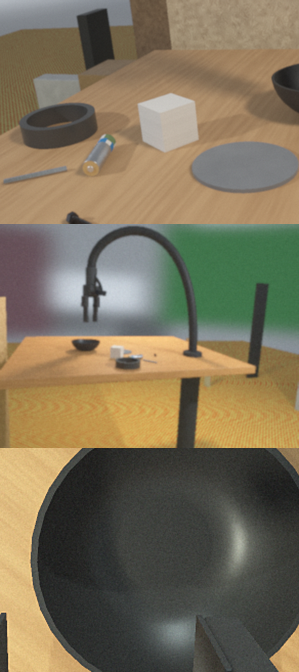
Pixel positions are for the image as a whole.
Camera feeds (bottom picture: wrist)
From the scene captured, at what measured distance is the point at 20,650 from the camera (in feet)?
0.870

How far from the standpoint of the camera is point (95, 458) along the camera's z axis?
0.710 ft

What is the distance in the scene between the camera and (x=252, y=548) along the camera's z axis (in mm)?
253

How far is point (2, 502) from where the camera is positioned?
246 millimetres

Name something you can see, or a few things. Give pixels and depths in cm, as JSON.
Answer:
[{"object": "bowl", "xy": [172, 546], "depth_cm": 25.7}]

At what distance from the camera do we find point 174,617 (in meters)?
0.262

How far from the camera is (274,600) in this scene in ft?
0.799

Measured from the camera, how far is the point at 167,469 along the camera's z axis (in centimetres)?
24.4

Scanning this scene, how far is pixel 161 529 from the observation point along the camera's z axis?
0.254 meters
